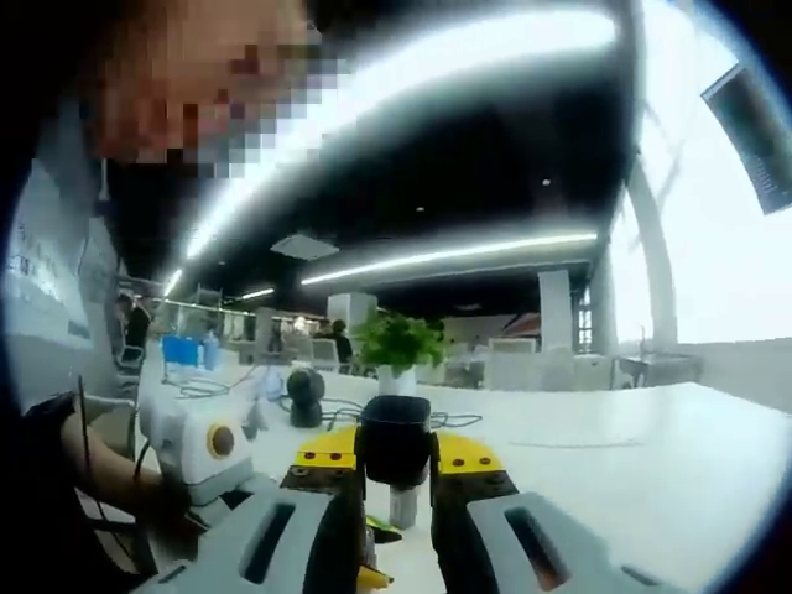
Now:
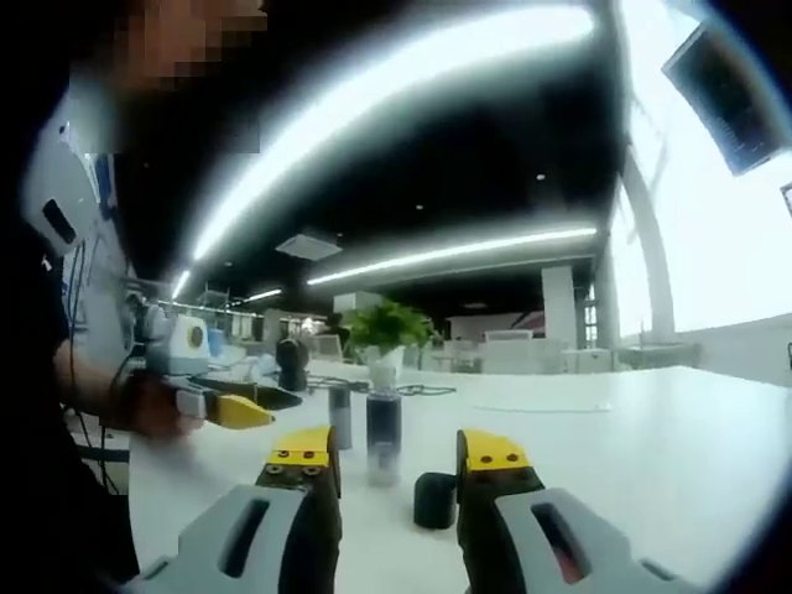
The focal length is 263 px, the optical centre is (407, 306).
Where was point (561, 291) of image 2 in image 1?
[557, 295]
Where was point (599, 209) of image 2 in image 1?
[601, 215]
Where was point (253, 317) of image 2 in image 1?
[245, 316]
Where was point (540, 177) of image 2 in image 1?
[545, 182]
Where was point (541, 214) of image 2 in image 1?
[542, 218]
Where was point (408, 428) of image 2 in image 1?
hidden
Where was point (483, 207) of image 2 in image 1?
[484, 210]
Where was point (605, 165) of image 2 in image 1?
[611, 172]
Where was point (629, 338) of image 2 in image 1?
[627, 344]
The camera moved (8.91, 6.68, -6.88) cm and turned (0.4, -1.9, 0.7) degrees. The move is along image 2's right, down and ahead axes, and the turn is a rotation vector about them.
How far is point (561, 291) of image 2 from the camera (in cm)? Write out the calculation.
In image 1: (557, 295)
Lens distortion: too large to triangulate
Depth ~ 446.4 cm
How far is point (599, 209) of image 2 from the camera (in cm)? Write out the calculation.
In image 1: (601, 215)
Lens distortion: too large to triangulate
Depth ~ 282.7 cm
